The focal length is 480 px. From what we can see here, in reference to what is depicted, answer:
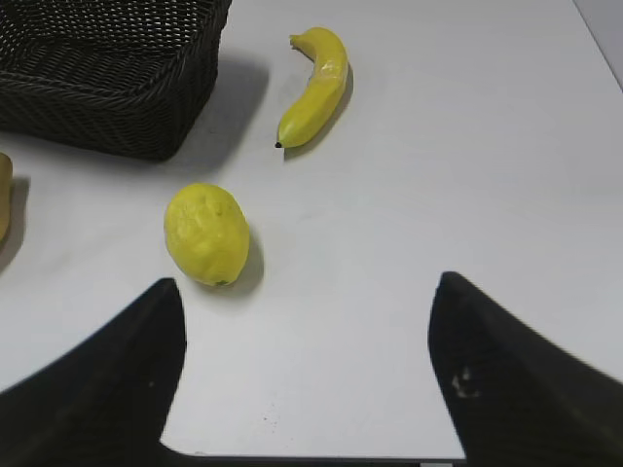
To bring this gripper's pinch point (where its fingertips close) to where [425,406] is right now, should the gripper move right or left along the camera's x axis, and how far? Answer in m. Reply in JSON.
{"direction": "right", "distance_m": 0.074}

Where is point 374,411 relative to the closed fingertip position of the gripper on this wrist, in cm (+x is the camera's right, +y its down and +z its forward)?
(4.1, 10.2, 19.3)

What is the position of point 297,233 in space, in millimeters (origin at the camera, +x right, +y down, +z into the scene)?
(-14, 14, 401)

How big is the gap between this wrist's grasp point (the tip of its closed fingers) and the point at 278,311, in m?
0.25

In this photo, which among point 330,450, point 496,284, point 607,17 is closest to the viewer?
point 330,450

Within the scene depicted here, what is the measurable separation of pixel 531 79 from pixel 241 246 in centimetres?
35.2

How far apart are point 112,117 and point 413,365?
0.30m

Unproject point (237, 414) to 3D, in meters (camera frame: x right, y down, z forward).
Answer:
(-0.051, 0.134, 0.322)

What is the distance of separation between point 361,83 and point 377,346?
0.966 feet

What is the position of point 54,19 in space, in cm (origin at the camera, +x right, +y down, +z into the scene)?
(-30.4, -23.0, 56.5)

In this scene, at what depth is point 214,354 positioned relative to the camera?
0.35 metres

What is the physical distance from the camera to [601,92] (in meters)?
0.47

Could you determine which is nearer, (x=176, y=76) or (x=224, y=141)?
(x=176, y=76)

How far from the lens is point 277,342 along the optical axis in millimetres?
348

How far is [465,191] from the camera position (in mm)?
411

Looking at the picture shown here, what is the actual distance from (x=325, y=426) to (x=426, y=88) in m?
0.35

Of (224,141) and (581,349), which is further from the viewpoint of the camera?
(224,141)

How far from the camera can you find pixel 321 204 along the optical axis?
0.42 metres

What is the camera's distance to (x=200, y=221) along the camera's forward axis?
343 millimetres

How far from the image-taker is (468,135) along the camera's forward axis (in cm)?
45.1

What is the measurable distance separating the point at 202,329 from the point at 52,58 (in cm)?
40.3

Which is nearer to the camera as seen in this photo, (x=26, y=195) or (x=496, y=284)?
(x=496, y=284)

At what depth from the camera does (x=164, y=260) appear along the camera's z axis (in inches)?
15.63

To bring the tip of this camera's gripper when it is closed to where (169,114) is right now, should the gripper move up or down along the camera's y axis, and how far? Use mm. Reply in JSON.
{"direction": "up", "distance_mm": 113}

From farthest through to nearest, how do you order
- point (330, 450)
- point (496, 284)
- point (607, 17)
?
point (607, 17), point (496, 284), point (330, 450)

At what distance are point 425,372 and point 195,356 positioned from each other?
0.16 metres

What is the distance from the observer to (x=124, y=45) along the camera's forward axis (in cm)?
56.0
